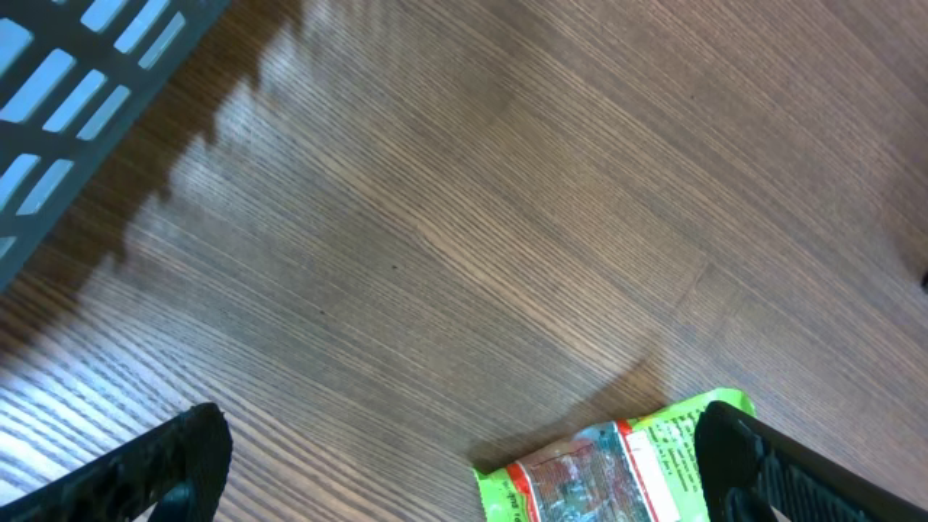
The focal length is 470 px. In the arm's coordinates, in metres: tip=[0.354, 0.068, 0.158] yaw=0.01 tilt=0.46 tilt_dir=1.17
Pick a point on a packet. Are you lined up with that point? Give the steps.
Packet: pixel (616, 473)
Where the gripper would land: (403, 312)
Gap right in the picture ≈ 0.120 m
Gap up in the picture ≈ -0.093 m
Picture right, in the arm's axes = (cos(yaw), sin(yaw)) = (cos(0.01), sin(0.01)) = (1.000, 0.010)
Picture up, in the arm's axes = (-sin(yaw), cos(yaw)) = (-0.010, 1.000)
Move = gap right · picture right + gap up · picture up = 0.120 · (1.000, 0.010) + (-0.093) · (-0.010, 1.000) = (0.121, -0.092) m
New position = tip + move = (0.354, 0.068) + (0.121, -0.092) = (0.475, -0.024) m
Distance to move = √(0.121² + (-0.092)²) = 0.152 m
Lined up (within 0.02 m)? 0.152 ≥ 0.02, so no
